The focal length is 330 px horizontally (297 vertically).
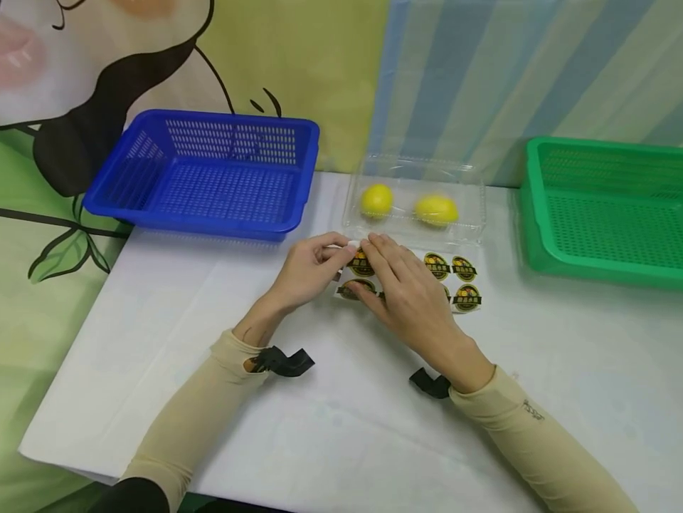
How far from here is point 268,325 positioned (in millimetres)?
383

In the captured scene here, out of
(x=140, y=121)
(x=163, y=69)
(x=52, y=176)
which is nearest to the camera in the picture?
(x=52, y=176)

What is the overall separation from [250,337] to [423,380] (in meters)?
0.236

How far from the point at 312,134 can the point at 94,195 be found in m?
0.375

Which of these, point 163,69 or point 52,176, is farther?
point 163,69

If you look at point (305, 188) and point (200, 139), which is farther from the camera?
point (200, 139)

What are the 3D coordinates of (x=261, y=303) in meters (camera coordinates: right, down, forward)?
(-0.094, 0.062, 0.386)

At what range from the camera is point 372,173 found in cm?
64.1

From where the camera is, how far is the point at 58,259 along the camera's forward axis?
1.495 feet

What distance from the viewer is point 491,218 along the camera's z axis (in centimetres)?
63.0

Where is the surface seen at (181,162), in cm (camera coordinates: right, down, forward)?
(-33.1, -21.7, 66.5)

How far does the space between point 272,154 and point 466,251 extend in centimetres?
41.7

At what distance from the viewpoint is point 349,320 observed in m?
0.512

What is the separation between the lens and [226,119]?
604 millimetres

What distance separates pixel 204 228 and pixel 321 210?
0.713 ft

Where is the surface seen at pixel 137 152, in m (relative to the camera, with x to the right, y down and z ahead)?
(-0.370, -0.209, 0.574)

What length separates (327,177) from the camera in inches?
25.84

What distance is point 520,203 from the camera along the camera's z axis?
0.650 meters

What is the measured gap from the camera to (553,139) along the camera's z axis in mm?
582

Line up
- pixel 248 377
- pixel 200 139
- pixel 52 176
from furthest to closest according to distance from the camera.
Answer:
pixel 200 139 → pixel 52 176 → pixel 248 377

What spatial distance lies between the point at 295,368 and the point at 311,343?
0.318 feet

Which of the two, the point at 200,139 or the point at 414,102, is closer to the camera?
the point at 414,102

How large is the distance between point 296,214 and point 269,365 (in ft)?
0.767
